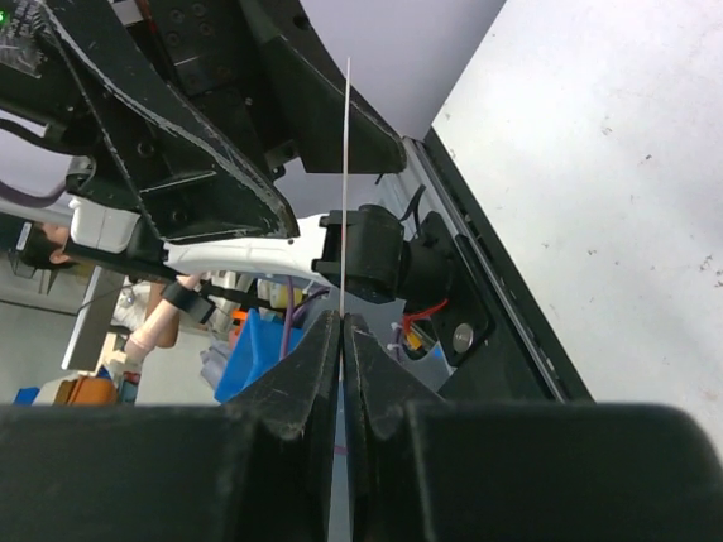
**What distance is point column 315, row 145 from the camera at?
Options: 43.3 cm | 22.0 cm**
22.0 cm

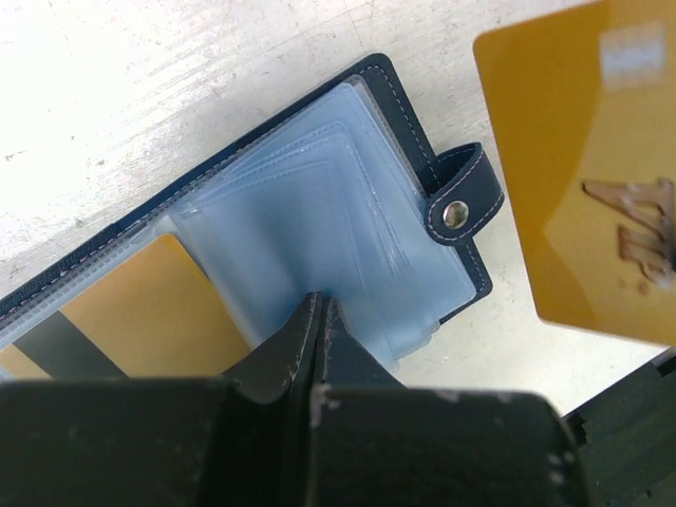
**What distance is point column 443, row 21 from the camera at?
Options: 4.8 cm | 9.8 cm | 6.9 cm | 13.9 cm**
13.9 cm

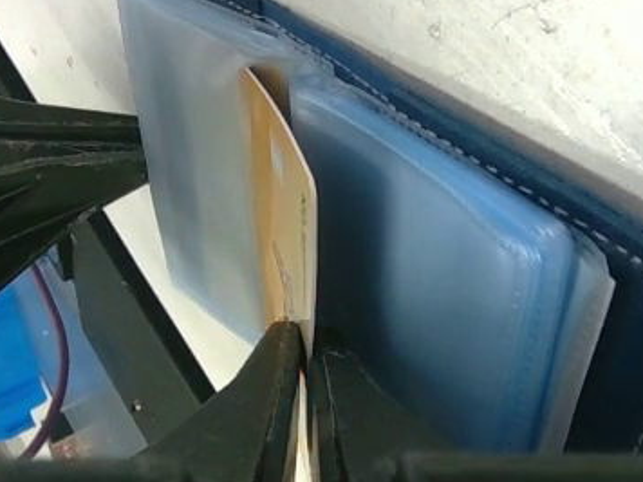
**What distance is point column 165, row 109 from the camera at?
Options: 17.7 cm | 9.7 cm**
17.7 cm

